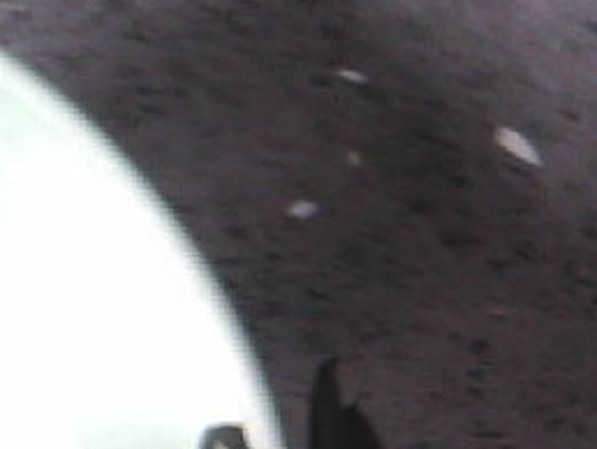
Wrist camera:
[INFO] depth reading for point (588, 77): 18.2 cm
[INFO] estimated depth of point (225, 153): 19.7 cm
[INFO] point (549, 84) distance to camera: 18.4 cm
